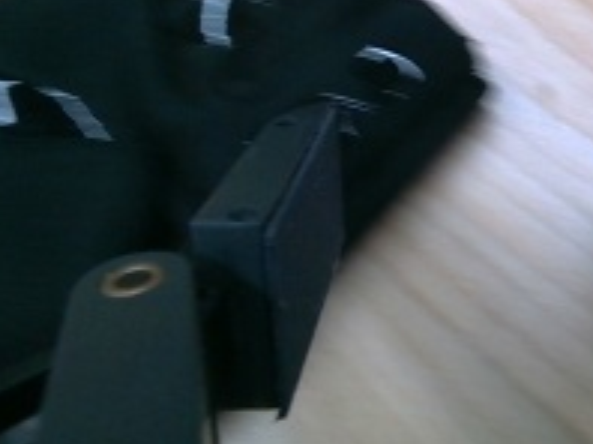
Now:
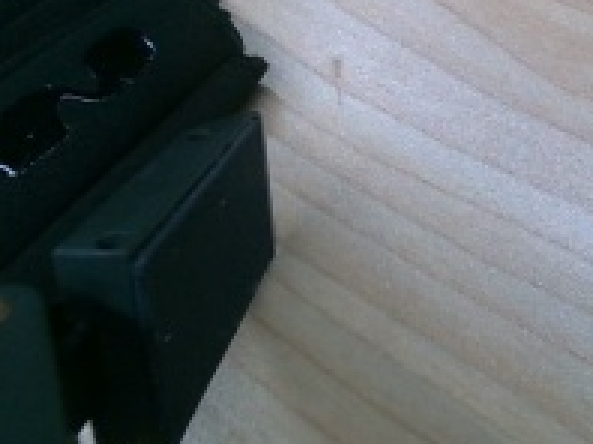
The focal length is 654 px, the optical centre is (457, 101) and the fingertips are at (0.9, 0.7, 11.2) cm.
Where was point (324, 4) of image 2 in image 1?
[535, 35]
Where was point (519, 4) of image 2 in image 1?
out of view
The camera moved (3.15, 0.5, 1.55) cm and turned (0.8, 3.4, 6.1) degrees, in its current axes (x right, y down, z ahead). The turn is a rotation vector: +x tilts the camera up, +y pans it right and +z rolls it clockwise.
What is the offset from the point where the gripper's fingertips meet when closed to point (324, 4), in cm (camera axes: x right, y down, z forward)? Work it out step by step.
In image 1: (535, 35)
Lens distortion: small
Corrected for the turn = (535, 35) rotated by (-0.8, -3.4, -6.1) degrees = (489, 39)
Parallax in x = 489 - 324 = 165 px
Pixels from centre = 489 - 457 = 32 px
Depth = (focal length * move right - pixels from centre * move ahead) / parallax = (654 * 3.15 - 32 * 1.55) / 165 = (2060.1 - 49.6) / 165 = 2010.5 / 165 = 12.2 cm
Right of the camera = (x - centre x) * depth / focal length = (324 - 457) * 12.2 / 654 = -2.5 cm
Down from the camera = (y - centre y) * depth / focal length = (4 - 101) * 12.2 / 654 = -1.8 cm
From the fingertips = (right, down, depth) - fingertips = (-2.5, -1.8, 12.2) - (0.9, 0.7, 11.2) = (-3.4, -2.5, 1.0) cm
Between the fingers? no
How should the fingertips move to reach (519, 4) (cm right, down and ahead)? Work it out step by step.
In image 1: out of view, so can't triangulate
Depth: about 12.6 cm
Right of the camera = (x - centre x) * depth / focal length = (519 - 457) * 12.6 / 654 = 1.2 cm
Down from the camera = (y - centre y) * depth / focal length = (4 - 101) * 12.6 / 654 = -1.9 cm
From the fingertips = (right, down, depth) - fingertips = (1.2, -1.9, 12.6) - (0.9, 0.7, 11.2) = (0.3, -2.6, 1.4) cm
Between the fingers? no
